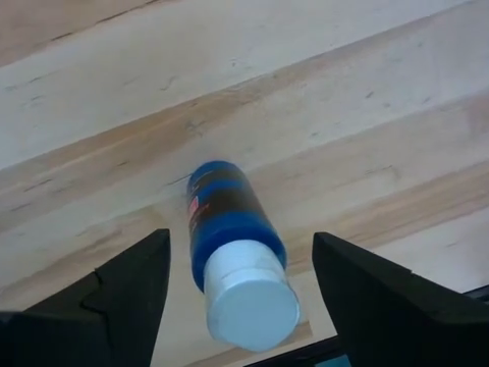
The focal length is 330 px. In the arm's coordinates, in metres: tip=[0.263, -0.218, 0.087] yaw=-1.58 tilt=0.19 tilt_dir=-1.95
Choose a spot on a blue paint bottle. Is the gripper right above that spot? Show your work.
Blue paint bottle: pixel (230, 218)
Spot straight below the gripper: (243, 243)
Offset right in the picture ≈ -0.002 m
Offset up in the picture ≈ 0.004 m
Picture right, in the arm's axes = (cos(yaw), sin(yaw)) = (cos(-1.58), sin(-1.58)) = (-0.009, -1.000)
Picture up, in the arm's axes = (-sin(yaw), cos(yaw)) = (1.000, -0.009)
Move = offset right × picture right + offset up × picture up = -0.002 × (-0.009, -1.000) + 0.004 × (1.000, -0.009) = (0.004, 0.002) m
Target = tip + move = (0.263, -0.218) + (0.004, 0.002) = (0.267, -0.216) m
Length of the move = √(0.004² + 0.002²) = 0.004 m
Lined up (within 0.02 m)? 0.004 < 0.02, so yes
